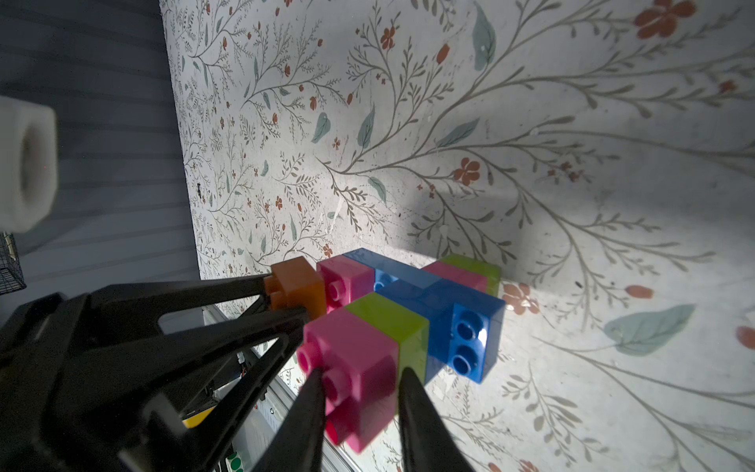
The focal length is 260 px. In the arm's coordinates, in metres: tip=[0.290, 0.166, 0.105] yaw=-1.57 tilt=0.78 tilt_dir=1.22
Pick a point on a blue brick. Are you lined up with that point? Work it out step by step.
Blue brick: at (391, 271)
Spot straight below the gripper: (368, 381)
Offset right in the image ≈ -0.030 m (measured in the arm's xy plane; from this camera angle, the point appears right of the landing spot)
Offset up in the image ≈ 0.018 m
Image right, in the arm's axes = (cos(yaw), sin(yaw)) = (cos(-1.57), sin(-1.57)) = (0.001, -1.000)
Image up, in the arm's axes = (-sin(yaw), cos(yaw)) = (1.000, 0.001)
Move = offset right × image right + offset up × image up = -0.030 × (0.001, -1.000) + 0.018 × (1.000, 0.001) = (0.018, 0.030) m
New position = tip + move = (0.290, 0.166) + (0.018, 0.030) = (0.308, 0.196) m
Distance to move = √(0.018² + 0.030²) = 0.035 m
Lined up (within 0.02 m)? 0.035 ≥ 0.02, so no
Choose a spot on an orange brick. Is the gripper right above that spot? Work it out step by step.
Orange brick: at (295, 286)
Spot straight below the gripper: (368, 381)
Offset right in the image ≈ -0.051 m
Offset up in the image ≈ 0.018 m
Image right, in the arm's axes = (cos(yaw), sin(yaw)) = (cos(-1.57), sin(-1.57)) = (0.001, -1.000)
Image up, in the arm's axes = (-sin(yaw), cos(yaw)) = (1.000, 0.001)
Move = offset right × image right + offset up × image up = -0.051 × (0.001, -1.000) + 0.018 × (1.000, 0.001) = (0.018, 0.051) m
New position = tip + move = (0.290, 0.166) + (0.018, 0.051) = (0.308, 0.217) m
Distance to move = √(0.018² + 0.051²) = 0.054 m
Lined up (within 0.02 m)? 0.054 ≥ 0.02, so no
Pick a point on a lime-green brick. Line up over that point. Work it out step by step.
Lime-green brick: at (405, 327)
Spot straight below the gripper: (368, 381)
Offset right in the image ≈ 0.003 m
Offset up in the image ≈ 0.015 m
Image right, in the arm's axes = (cos(yaw), sin(yaw)) = (cos(-1.57), sin(-1.57)) = (0.001, -1.000)
Image up, in the arm's axes = (-sin(yaw), cos(yaw)) = (1.000, 0.001)
Move = offset right × image right + offset up × image up = 0.003 × (0.001, -1.000) + 0.015 × (1.000, 0.001) = (0.015, -0.003) m
New position = tip + move = (0.290, 0.166) + (0.015, -0.003) = (0.305, 0.163) m
Distance to move = √(0.015² + (-0.003)²) = 0.015 m
Lined up already (within 0.02 m)? 0.015 < 0.02, so yes
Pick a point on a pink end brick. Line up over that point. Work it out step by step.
Pink end brick: at (454, 274)
Spot straight below the gripper: (368, 381)
Offset right in the image ≈ -0.005 m (measured in the arm's xy plane; from this camera angle, the point appears right of the landing spot)
Offset up in the image ≈ 0.016 m
Image right, in the arm's axes = (cos(yaw), sin(yaw)) = (cos(-1.57), sin(-1.57)) = (0.001, -1.000)
Image up, in the arm's axes = (-sin(yaw), cos(yaw)) = (1.000, 0.001)
Move = offset right × image right + offset up × image up = -0.005 × (0.001, -1.000) + 0.016 × (1.000, 0.001) = (0.016, 0.005) m
New position = tip + move = (0.290, 0.166) + (0.016, 0.005) = (0.306, 0.171) m
Distance to move = √(0.016² + 0.005²) = 0.017 m
Lined up already (within 0.02 m)? 0.017 < 0.02, so yes
